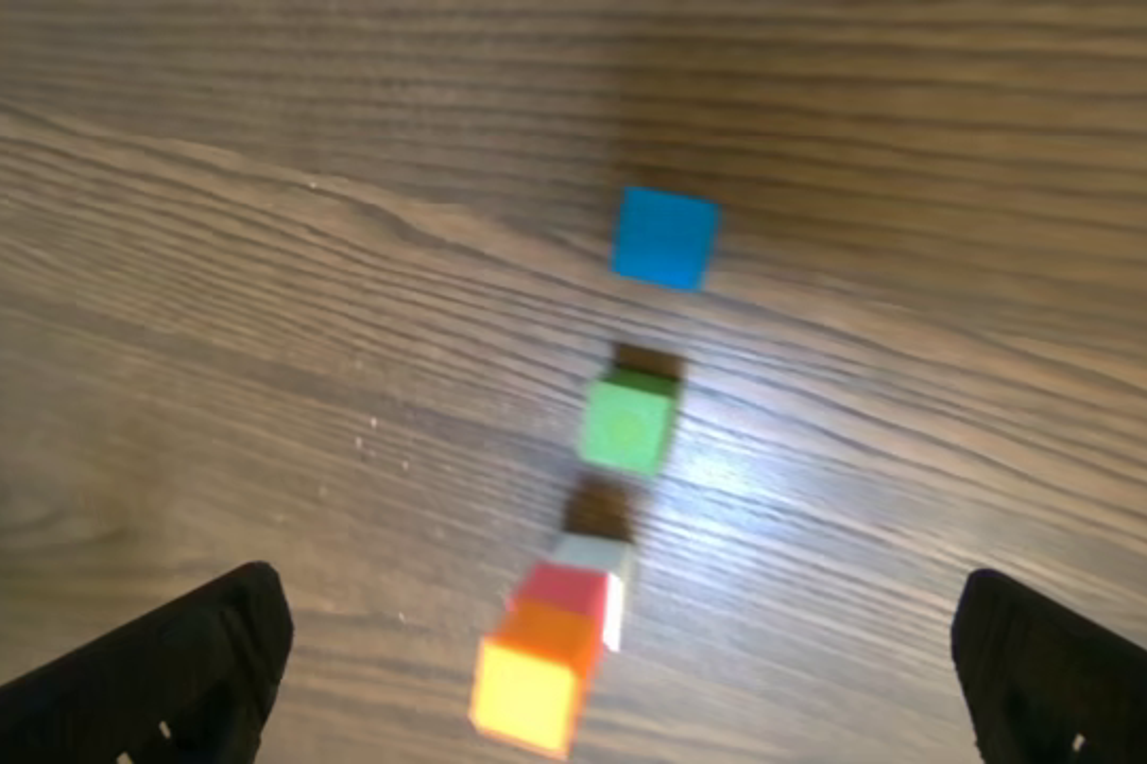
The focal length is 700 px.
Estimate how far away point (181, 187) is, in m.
0.267
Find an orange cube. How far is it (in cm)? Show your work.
Pixel: (542, 650)
Edge pixels: (479, 657), (584, 691)
Size in the image = sqrt((584 - 479)^2 + (691 - 657)^2) = 110 px
Real size: about 3.0 cm
Depth = focal length * real size / size in the image = 700 * 3.0 / 110 = 19.1 cm
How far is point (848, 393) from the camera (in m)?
0.229
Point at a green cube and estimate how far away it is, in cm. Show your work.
Pixel: (631, 395)
Edge pixels: (587, 412), (672, 429)
Size in the image = sqrt((672 - 587)^2 + (429 - 412)^2) = 87 px
Real size: about 2.7 cm
Depth = focal length * real size / size in the image = 700 * 2.7 / 87 = 21.7 cm
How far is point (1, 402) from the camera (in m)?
0.303
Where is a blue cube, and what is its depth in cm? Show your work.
Pixel: (670, 223)
Edge pixels: (619, 229), (710, 248)
Size in the image = sqrt((710 - 619)^2 + (248 - 229)^2) = 93 px
Real size: about 2.8 cm
Depth = focal length * real size / size in the image = 700 * 2.8 / 93 = 21.1 cm
